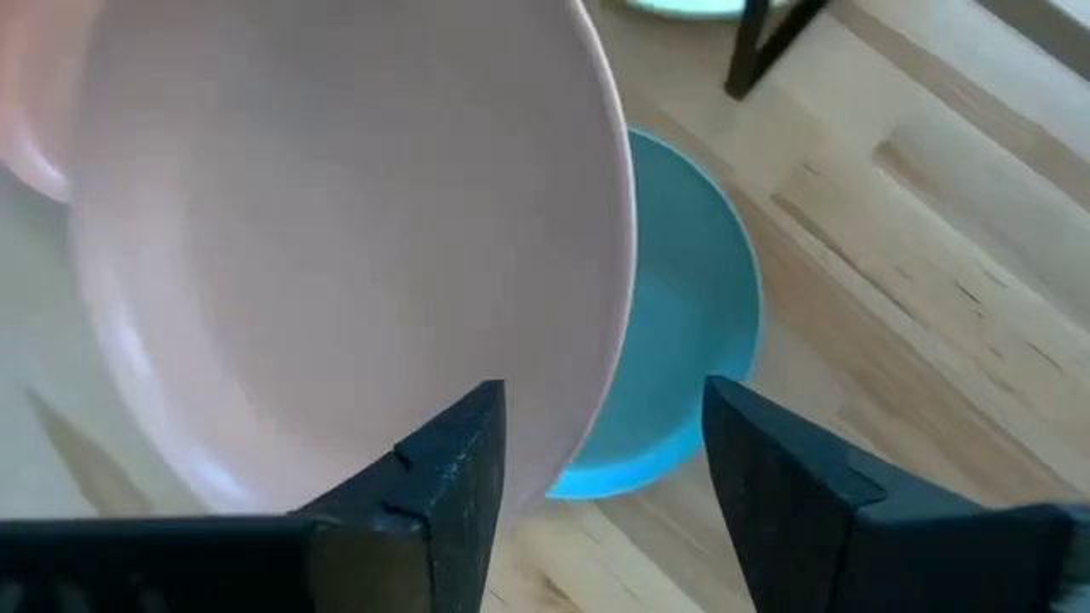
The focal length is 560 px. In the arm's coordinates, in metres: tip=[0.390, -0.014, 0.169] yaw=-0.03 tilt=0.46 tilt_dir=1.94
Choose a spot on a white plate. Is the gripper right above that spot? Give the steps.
White plate: at (353, 213)
Spot straight below the gripper: (612, 398)
Gap right in the image ≈ -0.079 m
Gap up in the image ≈ 0.049 m
Image right, in the arm's axes = (cos(yaw), sin(yaw)) = (cos(-0.03), sin(-0.03)) = (1.000, -0.030)
Image up, in the arm's axes = (-sin(yaw), cos(yaw)) = (0.030, 1.000)
Move = gap right × image right + gap up × image up = -0.079 × (1.000, -0.030) + 0.049 × (0.030, 1.000) = (-0.078, 0.051) m
Target = tip + move = (0.390, -0.014) + (-0.078, 0.051) = (0.312, 0.037) m
Length of the move = √((-0.078)² + 0.051²) = 0.093 m
Lined up (within 0.02 m)? 0.093 ≥ 0.02, so no
